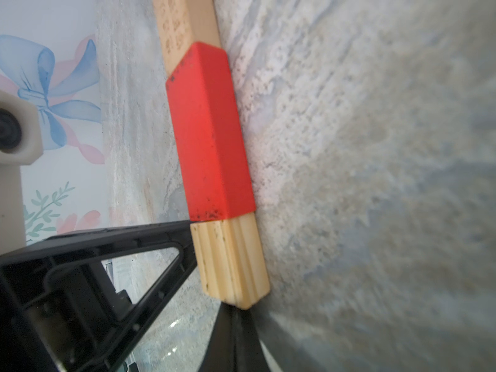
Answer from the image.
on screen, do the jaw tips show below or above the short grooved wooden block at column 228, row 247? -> below
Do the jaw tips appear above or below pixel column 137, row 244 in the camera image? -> below
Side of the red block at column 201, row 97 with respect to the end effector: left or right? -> left
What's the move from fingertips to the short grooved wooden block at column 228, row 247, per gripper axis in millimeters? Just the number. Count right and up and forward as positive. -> [-4, +37, -5]
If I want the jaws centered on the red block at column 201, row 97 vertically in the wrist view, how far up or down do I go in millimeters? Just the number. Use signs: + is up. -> +81
